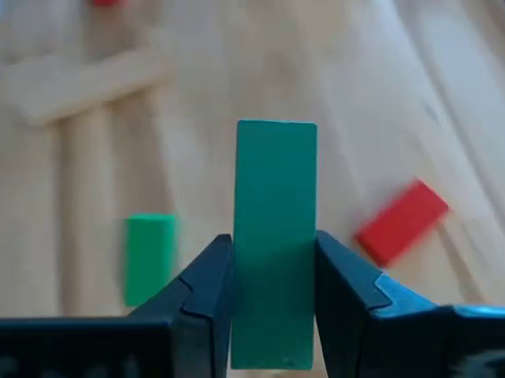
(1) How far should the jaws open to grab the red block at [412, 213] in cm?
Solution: 2.7
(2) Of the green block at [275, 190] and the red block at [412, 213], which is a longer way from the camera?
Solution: red block
